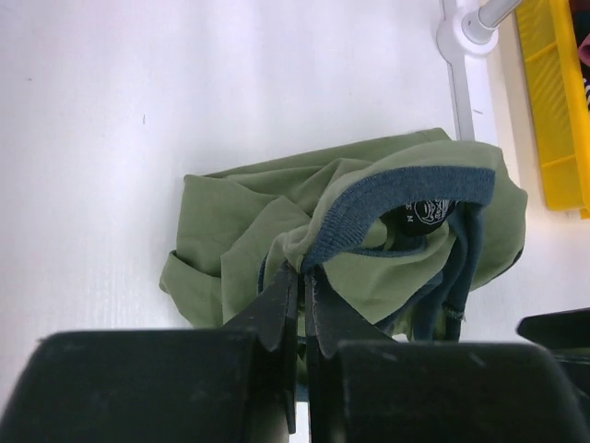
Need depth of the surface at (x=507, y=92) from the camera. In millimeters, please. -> Close to 404 mm.
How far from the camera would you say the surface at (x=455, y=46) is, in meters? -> That's 0.371 m.
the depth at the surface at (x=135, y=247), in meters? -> About 0.275 m from the camera.
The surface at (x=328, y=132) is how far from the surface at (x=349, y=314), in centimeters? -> Around 26.8 cm, point to point.
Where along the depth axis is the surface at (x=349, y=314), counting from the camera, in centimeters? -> Close to 8.9 cm.
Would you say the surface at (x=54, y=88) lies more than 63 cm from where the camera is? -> no
